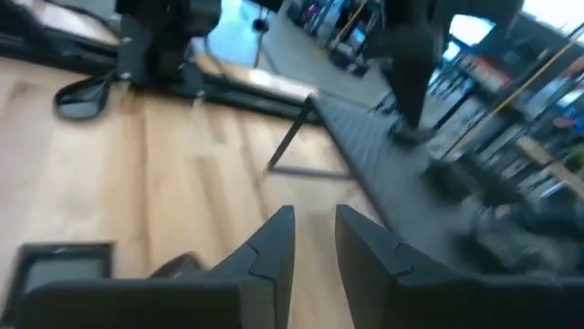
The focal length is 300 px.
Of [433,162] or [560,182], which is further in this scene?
[560,182]

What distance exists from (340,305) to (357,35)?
4447 mm

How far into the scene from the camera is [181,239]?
1.000ft

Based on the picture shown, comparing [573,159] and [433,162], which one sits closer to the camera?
[433,162]

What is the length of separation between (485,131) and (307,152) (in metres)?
2.65

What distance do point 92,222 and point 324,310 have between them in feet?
0.83

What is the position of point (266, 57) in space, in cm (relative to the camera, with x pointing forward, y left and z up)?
(307.2, 23.7, 113.3)

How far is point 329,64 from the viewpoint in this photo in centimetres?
398.0

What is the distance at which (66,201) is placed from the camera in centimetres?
27.5

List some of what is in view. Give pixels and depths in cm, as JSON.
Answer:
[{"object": "rack", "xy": [383, 156], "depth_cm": 36.1}]

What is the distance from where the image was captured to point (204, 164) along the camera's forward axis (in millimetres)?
397

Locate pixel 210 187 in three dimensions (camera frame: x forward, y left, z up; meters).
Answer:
(0.373, 0.100, -0.027)

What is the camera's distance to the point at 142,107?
41.6 cm

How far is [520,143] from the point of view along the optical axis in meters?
2.45

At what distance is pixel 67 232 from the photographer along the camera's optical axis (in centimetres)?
25.7

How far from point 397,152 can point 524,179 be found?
2796 mm

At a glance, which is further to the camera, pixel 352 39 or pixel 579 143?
pixel 352 39

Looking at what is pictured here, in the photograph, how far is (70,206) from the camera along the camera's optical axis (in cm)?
27.4
